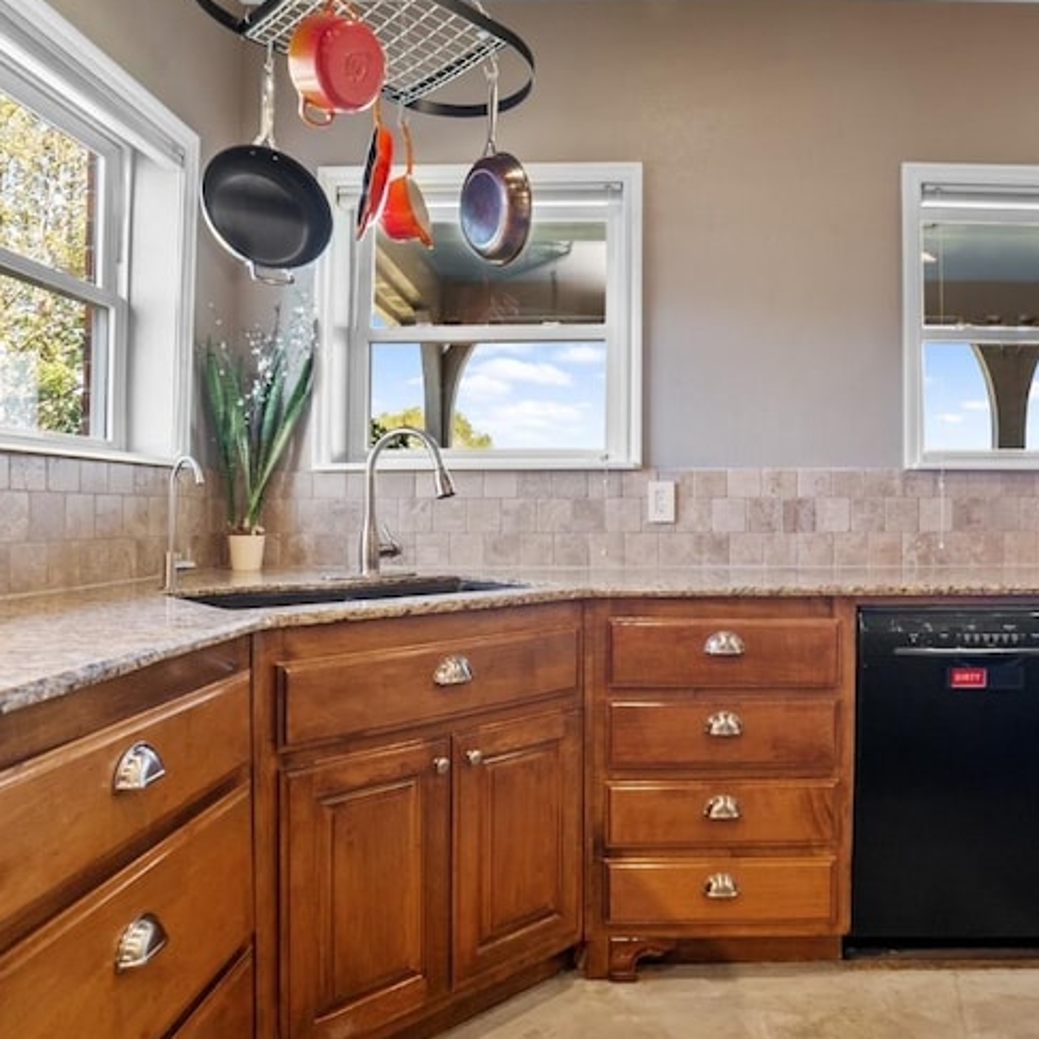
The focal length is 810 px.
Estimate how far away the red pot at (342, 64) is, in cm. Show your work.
Edge pixels: (330, 3), (330, 122)
True size ≈ 23.9 cm
Apparent size = 122 − 3 = 119 px
Distance from the camera = focal length × true size / apparent size = 810 × 23.9 / 119 = 162.7 cm
